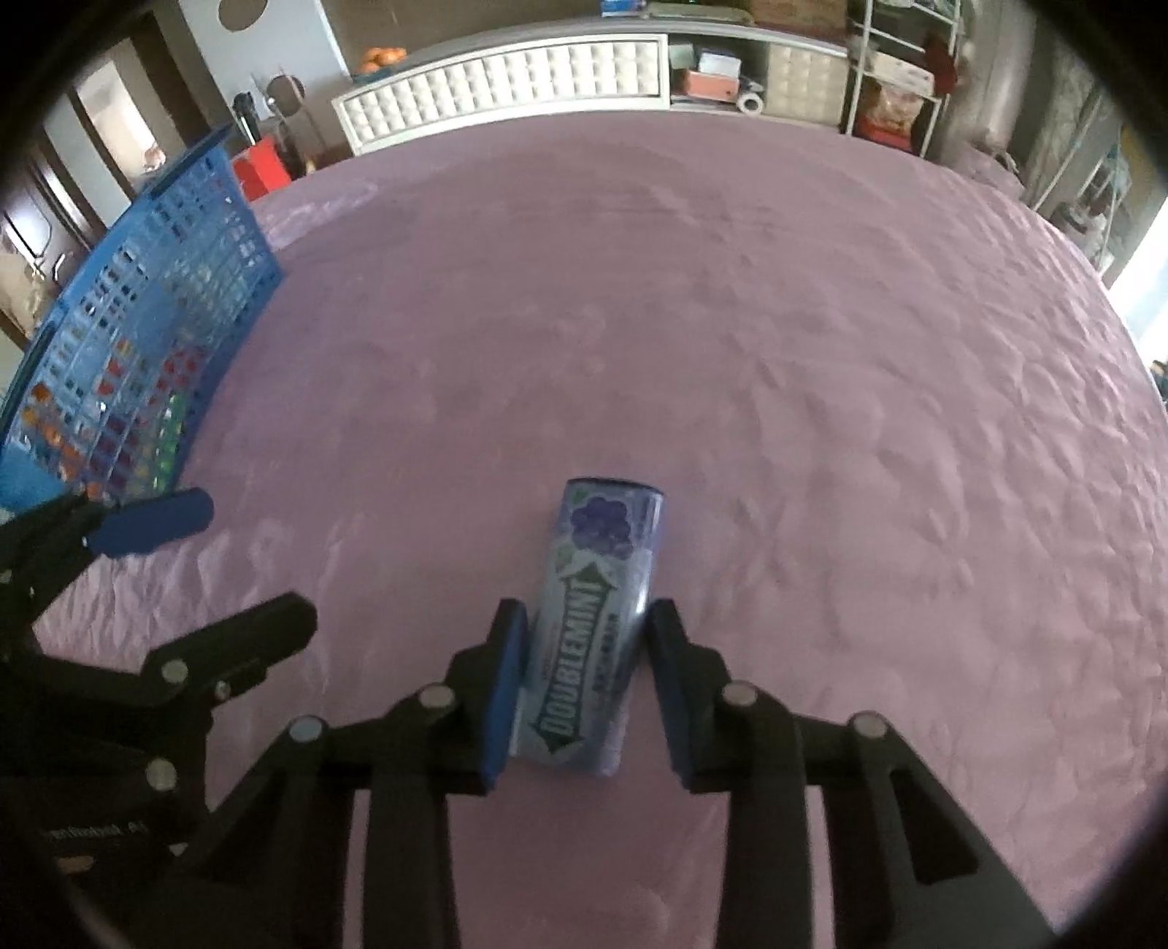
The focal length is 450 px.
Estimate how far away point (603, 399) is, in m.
0.171
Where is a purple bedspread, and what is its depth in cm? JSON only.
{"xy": [731, 329], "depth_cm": 17.8}
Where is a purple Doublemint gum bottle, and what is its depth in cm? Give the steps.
Position in the image: (596, 628)
Opposite edges: (536, 613), (642, 633)
Apparent span = √((642 - 536)² + (633 - 613)²) = 108 px
Real span ≈ 3.0 cm
Depth = focal length × real span / apparent span = 450 × 3.0 / 108 = 12.5 cm
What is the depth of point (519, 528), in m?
0.155
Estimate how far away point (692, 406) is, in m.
0.166
